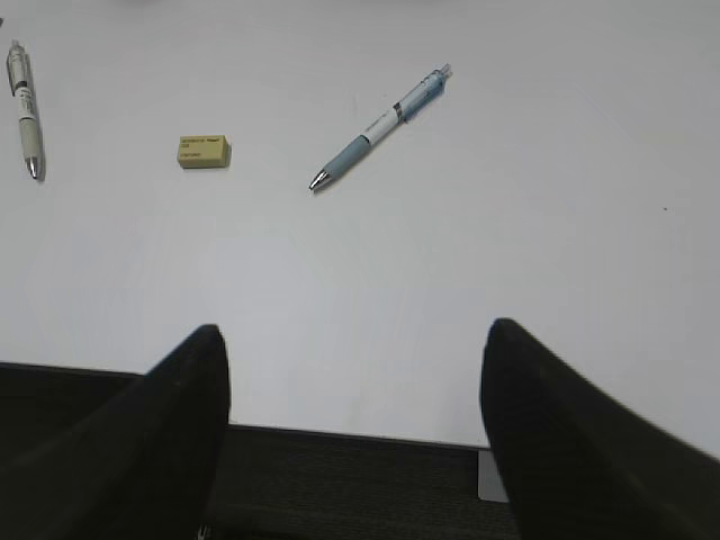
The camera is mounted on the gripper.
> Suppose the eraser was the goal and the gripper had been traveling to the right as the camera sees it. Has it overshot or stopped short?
overshot
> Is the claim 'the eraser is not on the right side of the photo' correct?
yes
